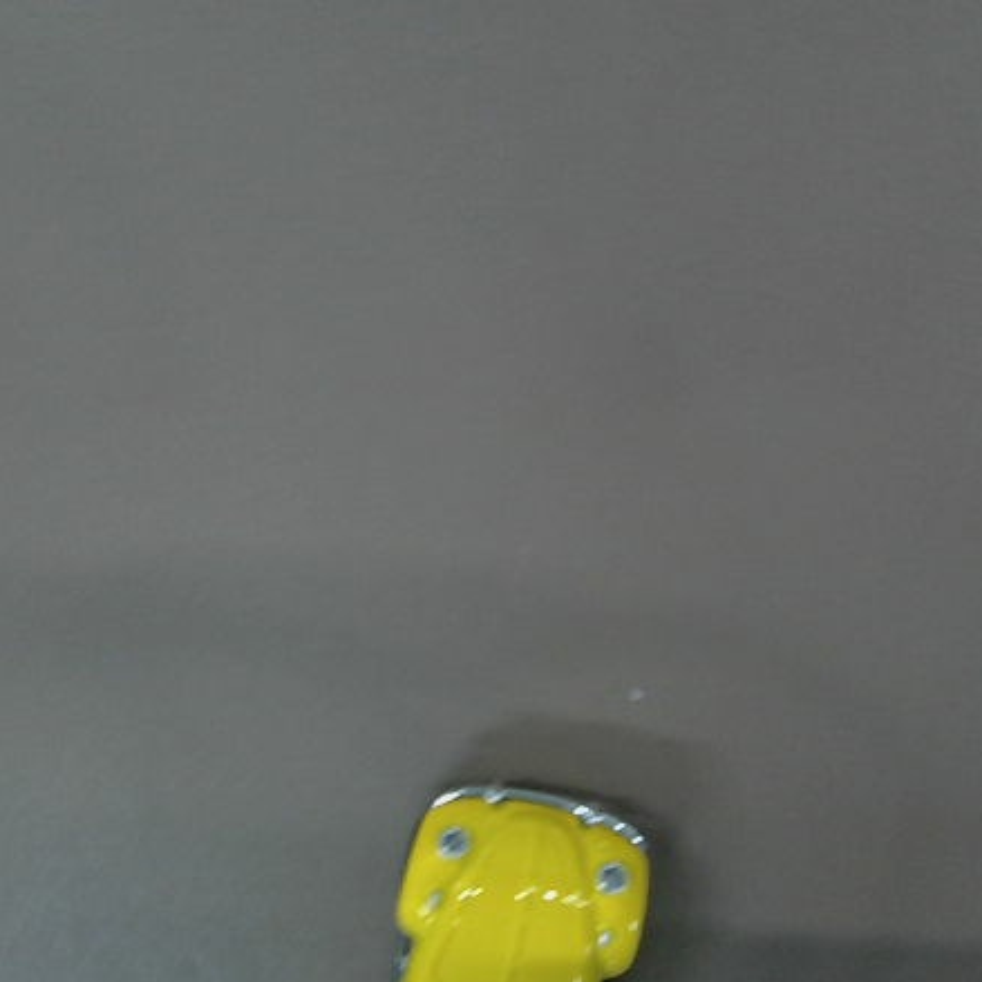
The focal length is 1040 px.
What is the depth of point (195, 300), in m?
0.207
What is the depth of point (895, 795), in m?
0.234
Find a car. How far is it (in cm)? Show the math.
Location: (524, 877)
Endpoints: (396, 921), (633, 957)
Apparent span = √((633 - 396)² + (957 - 921)²) = 240 px
True span ≈ 5.3 cm
Depth = focal length · true span / apparent span = 1040 · 5.3 / 240 = 23.0 cm
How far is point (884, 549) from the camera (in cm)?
21.4
